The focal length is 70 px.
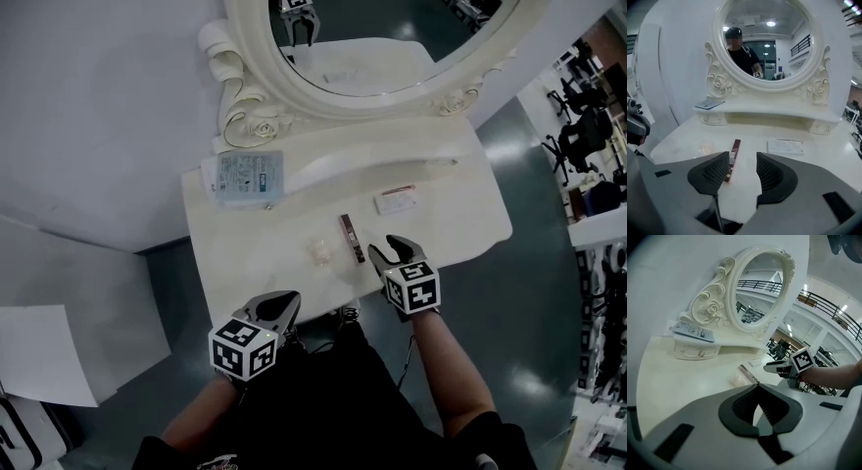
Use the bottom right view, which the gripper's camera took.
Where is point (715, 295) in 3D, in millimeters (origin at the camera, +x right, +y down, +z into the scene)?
(-132, -239, 239)

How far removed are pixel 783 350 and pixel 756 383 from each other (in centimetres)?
338.3

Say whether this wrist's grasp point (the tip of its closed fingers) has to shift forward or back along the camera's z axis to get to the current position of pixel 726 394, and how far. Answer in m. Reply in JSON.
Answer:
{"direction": "back", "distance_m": 0.032}

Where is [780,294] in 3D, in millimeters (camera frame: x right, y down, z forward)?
(314, -548, 481)

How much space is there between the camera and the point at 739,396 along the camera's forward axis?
0.073 metres

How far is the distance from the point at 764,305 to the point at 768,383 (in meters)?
4.316

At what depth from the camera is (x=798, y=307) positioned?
1896mm

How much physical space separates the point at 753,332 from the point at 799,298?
11.201 ft

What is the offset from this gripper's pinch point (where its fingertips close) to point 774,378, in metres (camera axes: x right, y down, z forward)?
(0.170, 0.126, 0.315)

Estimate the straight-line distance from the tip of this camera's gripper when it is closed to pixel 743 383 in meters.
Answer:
0.154

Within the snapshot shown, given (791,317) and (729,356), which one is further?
(791,317)

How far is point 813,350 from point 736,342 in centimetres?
264.8

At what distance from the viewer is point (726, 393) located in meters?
0.078

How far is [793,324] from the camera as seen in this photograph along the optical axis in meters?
3.282

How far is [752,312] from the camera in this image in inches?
148.86

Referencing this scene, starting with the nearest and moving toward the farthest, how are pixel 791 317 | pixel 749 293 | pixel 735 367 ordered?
pixel 735 367, pixel 791 317, pixel 749 293

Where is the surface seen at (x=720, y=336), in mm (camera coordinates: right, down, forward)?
(-118, -78, 330)

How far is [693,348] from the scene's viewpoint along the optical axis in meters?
0.214

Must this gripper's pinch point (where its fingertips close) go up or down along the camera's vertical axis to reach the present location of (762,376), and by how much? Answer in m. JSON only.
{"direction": "down", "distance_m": 0.089}

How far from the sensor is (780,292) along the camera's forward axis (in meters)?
0.465

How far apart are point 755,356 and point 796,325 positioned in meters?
4.152

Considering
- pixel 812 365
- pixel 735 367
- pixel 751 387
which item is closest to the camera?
pixel 751 387

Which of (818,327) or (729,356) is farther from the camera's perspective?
(818,327)

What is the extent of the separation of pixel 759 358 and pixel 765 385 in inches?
19.76

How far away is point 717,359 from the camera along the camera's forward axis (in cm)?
32.6

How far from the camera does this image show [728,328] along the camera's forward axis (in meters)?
0.401

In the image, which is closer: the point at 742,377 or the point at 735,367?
the point at 742,377
